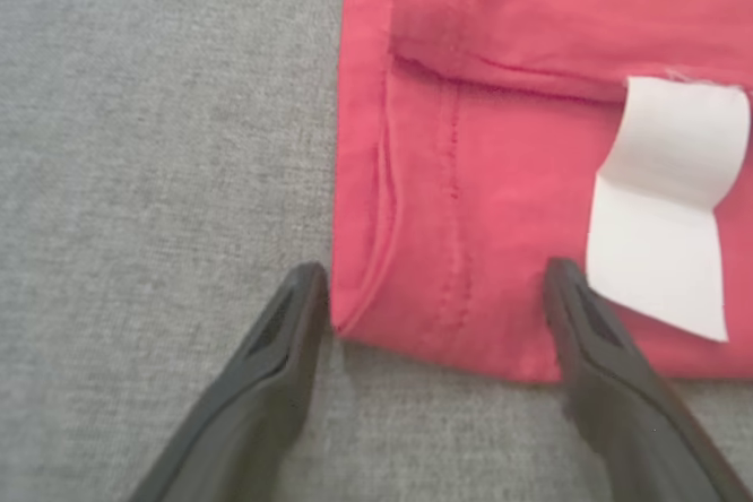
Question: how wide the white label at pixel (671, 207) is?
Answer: It's about 0.026 m across.

